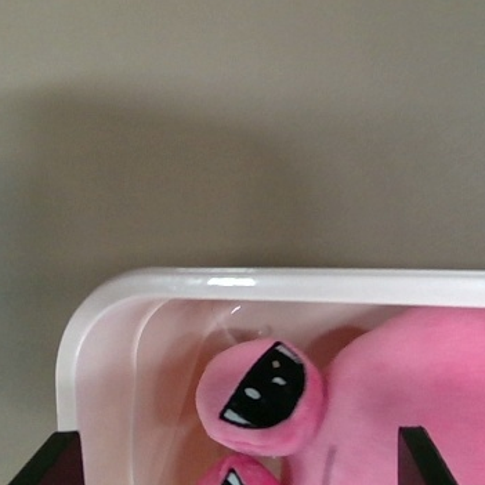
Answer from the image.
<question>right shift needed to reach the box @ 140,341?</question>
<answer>No</answer>
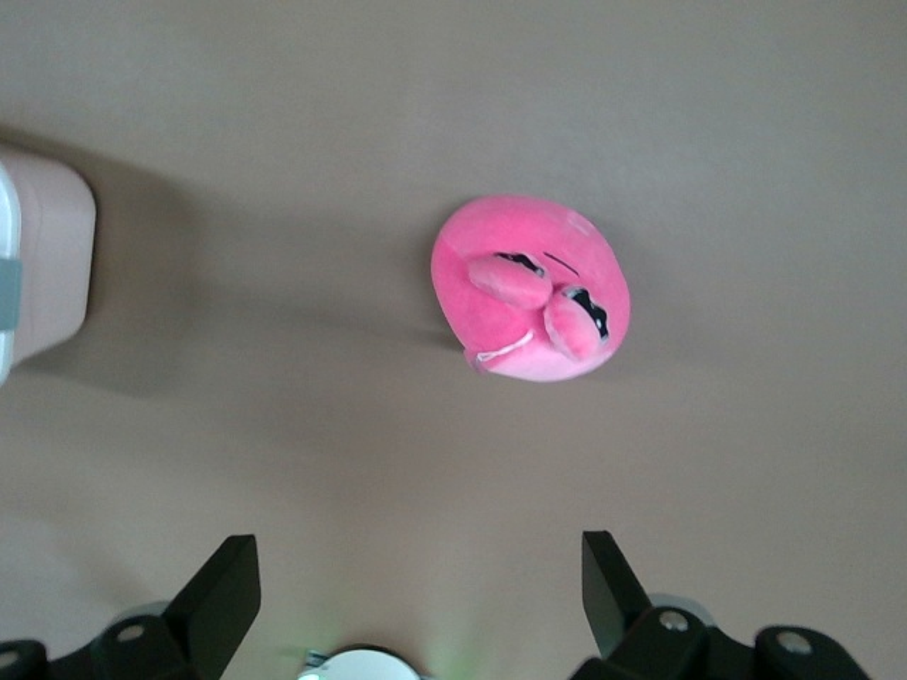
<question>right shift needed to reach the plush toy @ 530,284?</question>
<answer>Yes</answer>
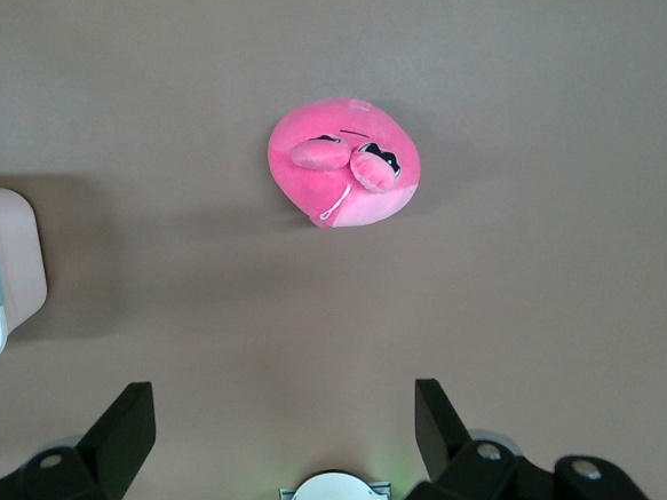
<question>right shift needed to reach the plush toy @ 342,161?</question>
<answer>Yes</answer>
